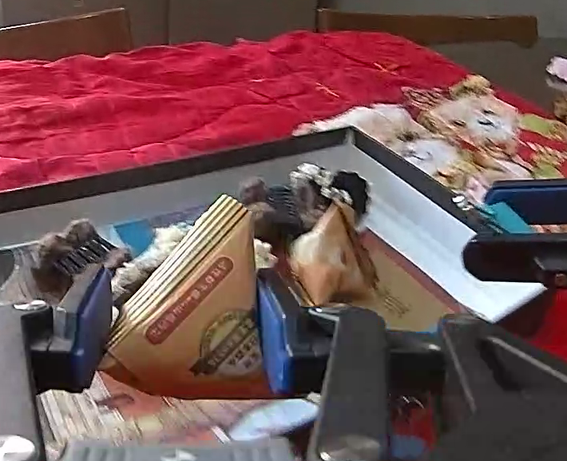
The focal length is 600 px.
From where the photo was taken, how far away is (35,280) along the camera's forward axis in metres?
0.31

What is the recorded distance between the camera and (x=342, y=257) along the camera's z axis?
32.5 centimetres

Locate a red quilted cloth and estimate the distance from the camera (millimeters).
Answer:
[41, 116], 493 millimeters

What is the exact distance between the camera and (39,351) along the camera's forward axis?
9.8 centimetres

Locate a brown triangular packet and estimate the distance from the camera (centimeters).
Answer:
(196, 317), 13.9 centimeters

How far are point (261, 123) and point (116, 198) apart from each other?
204mm

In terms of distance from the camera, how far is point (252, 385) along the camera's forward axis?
0.459 feet

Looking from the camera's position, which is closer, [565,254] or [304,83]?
[565,254]

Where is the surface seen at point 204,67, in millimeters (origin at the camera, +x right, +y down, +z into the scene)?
(-86, -179, 634)

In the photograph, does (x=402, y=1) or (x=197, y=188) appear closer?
(x=197, y=188)

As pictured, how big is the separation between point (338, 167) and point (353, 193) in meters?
0.06

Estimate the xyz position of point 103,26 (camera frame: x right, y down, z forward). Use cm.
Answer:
(-24.1, -27.4, 74.3)

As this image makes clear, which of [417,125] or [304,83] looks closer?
[417,125]

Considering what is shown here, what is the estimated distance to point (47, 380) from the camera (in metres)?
0.10

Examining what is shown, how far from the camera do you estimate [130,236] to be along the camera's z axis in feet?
1.20

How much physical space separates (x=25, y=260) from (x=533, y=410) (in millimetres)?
318

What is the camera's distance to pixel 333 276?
1.062 feet

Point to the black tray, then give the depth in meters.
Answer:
(426,225), 0.418 meters

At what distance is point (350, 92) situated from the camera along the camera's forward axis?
62.2cm

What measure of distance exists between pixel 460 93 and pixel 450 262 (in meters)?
0.33
